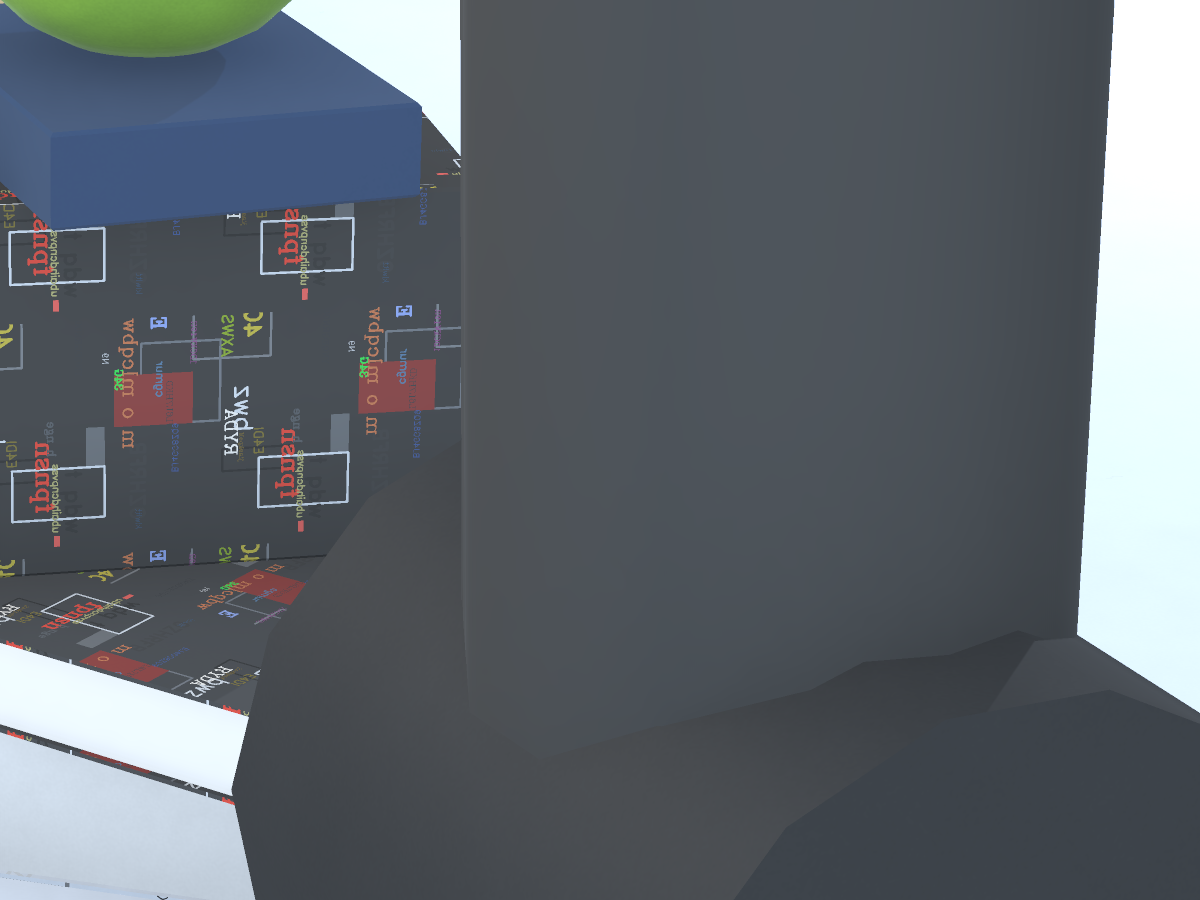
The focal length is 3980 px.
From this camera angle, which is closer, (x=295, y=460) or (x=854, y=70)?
(x=854, y=70)

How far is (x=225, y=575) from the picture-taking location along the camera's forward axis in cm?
85.6

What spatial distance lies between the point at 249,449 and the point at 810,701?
37.9 cm

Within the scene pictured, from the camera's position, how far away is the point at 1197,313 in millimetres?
1236

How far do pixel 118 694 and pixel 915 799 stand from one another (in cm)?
35.6

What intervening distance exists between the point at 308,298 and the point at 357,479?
0.043 m

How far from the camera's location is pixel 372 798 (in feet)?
1.756

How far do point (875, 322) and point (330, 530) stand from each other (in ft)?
1.316

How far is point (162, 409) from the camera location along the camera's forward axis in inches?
33.26

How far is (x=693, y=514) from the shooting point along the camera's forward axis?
485mm

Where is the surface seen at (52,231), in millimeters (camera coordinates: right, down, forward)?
(-113, -45, 824)

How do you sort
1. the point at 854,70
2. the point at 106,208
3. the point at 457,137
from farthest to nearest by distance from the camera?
the point at 457,137
the point at 106,208
the point at 854,70

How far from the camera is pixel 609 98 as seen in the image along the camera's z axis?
0.471 meters

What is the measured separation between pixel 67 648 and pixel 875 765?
1.211 ft

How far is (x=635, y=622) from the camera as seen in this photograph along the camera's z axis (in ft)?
1.619

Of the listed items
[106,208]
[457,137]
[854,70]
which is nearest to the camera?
[854,70]

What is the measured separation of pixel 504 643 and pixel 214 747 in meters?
0.297

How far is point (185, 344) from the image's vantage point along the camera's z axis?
84.1cm

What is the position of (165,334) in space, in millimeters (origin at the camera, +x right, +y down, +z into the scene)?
(-92, -24, 839)

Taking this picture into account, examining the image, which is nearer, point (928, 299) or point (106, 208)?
point (928, 299)

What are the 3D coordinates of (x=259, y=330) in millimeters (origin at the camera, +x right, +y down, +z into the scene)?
(-72, -25, 844)

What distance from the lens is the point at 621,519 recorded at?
490 millimetres
